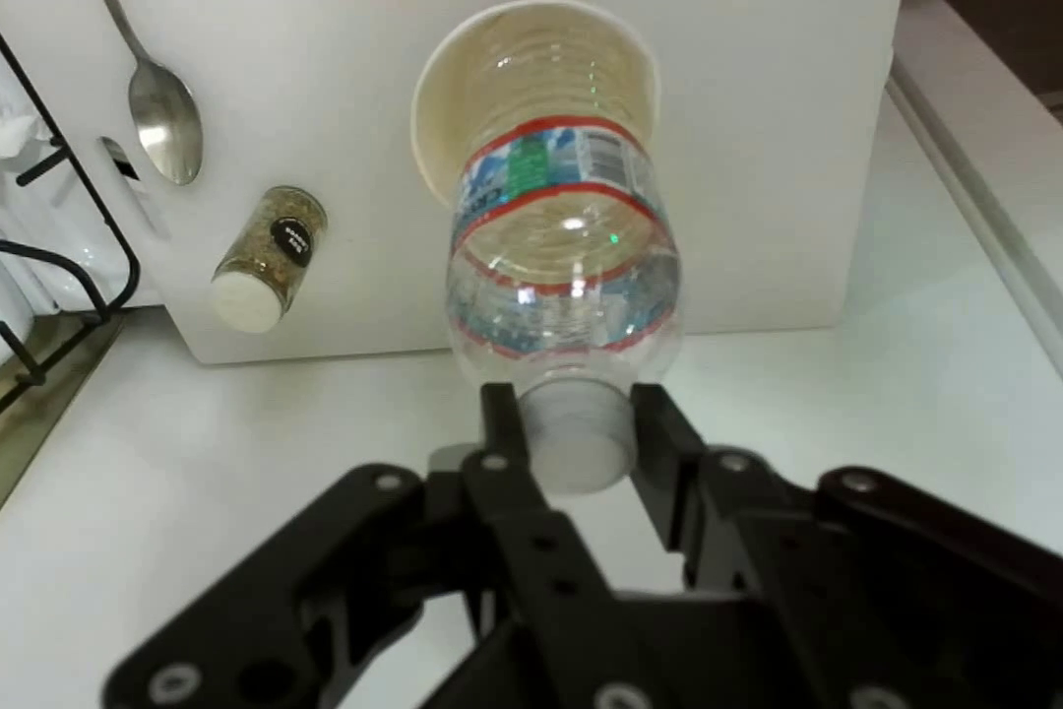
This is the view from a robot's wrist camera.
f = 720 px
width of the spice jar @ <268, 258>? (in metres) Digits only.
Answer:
0.040
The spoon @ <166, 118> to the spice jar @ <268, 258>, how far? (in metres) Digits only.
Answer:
0.099
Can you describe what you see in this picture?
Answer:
A black gripper is at the cap of a clear plastic bottle, over a white surface with a paper cup or tub, a spoon and a small spice jar nearby.
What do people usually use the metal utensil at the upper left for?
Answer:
Eating or stirring food
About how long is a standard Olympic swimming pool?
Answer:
A standard Olympic swimming pool is 50 metres long.
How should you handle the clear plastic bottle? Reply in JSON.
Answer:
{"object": "clear plastic bottle", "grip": "gentle but secure", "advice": "Avoid squeezing hard, since thin plastic can crumple, and move it slowly."}
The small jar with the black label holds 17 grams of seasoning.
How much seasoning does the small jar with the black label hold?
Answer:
17 grams
